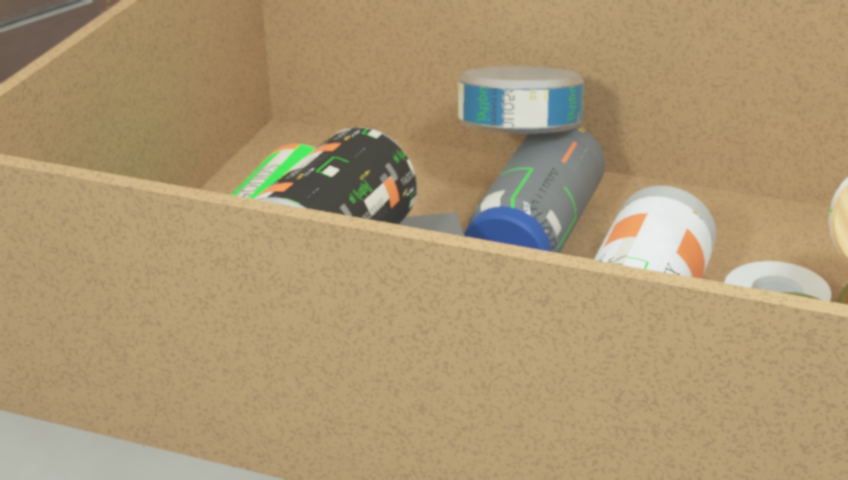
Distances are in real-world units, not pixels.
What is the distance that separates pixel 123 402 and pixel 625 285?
312 mm

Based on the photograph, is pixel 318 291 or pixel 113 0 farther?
pixel 113 0

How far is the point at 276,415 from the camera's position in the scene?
2.557ft

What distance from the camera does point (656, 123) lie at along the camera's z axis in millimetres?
1051

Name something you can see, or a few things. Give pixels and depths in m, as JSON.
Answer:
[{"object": "jar", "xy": [540, 191], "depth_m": 0.943}]

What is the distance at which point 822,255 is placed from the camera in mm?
980

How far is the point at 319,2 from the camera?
1.103 metres

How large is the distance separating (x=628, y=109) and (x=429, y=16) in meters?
0.161

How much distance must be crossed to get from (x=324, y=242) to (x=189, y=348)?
118mm

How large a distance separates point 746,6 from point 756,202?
144 millimetres

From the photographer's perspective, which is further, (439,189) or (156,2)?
(439,189)

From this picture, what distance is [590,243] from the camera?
3.280 feet

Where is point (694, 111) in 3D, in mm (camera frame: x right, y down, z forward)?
(191, -91, 1036)

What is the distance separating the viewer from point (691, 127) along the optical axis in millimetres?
1043

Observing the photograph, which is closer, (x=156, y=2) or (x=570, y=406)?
(x=570, y=406)

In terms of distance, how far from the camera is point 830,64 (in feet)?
3.224

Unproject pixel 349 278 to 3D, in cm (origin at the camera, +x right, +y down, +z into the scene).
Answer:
(-3.6, 1.9, 71.4)

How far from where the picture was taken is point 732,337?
0.651m
